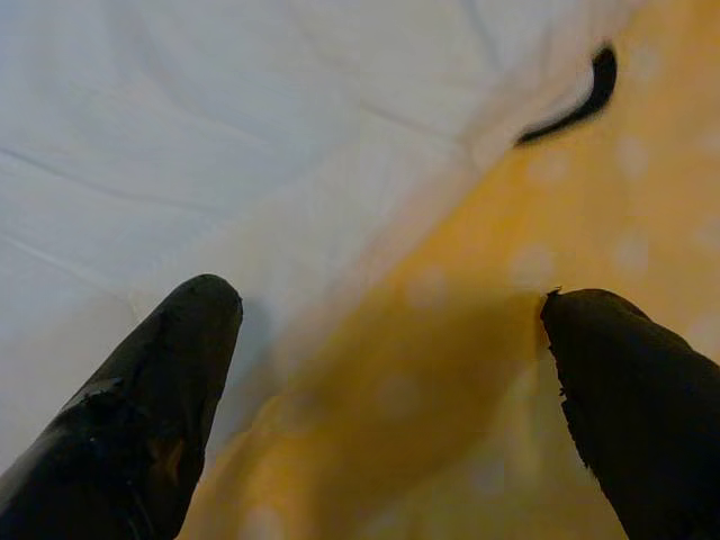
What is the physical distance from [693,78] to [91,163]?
7.08 inches

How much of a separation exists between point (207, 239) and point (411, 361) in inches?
2.50

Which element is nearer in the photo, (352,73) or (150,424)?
(150,424)

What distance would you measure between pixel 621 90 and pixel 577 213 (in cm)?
4.4

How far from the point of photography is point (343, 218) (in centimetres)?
12.5

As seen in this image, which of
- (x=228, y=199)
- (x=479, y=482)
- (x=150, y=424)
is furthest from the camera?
(x=228, y=199)

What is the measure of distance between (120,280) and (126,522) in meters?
0.078

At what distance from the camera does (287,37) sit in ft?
0.470

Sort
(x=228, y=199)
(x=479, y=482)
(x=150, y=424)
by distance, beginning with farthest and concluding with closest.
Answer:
(x=228, y=199) > (x=479, y=482) > (x=150, y=424)

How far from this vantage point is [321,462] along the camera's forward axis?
0.110 metres

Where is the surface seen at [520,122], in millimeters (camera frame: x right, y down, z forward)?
(45, -40, 127)

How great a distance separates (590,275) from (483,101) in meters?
0.057

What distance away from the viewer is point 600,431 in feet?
0.261

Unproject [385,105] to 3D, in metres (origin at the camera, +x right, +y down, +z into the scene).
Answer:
(0.008, -0.048, 0.137)

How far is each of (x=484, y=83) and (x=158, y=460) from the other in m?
0.125

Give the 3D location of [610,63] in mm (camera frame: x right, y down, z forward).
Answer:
(74, -60, 134)

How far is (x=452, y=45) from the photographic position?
5.55 inches

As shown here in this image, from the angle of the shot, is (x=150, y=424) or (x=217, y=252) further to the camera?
(x=217, y=252)

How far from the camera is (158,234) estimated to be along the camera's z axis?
4.91 inches

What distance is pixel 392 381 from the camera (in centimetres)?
11.2

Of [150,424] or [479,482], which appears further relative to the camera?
[479,482]

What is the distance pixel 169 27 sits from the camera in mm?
141

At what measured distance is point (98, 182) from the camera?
12.7 cm
